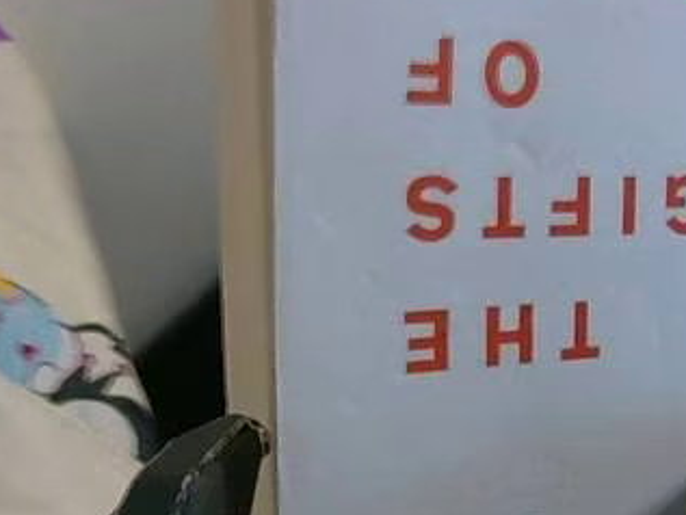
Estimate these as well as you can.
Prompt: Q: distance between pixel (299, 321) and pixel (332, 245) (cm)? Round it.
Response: 1 centimetre.

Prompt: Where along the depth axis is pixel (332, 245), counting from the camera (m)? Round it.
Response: 0.10 metres.

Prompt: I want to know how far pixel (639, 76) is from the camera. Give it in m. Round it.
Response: 0.10 metres.

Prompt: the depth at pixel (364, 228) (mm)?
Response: 100 millimetres.

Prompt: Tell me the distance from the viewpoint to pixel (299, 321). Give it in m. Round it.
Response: 0.10 metres.

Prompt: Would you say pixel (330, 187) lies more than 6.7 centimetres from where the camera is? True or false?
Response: True.

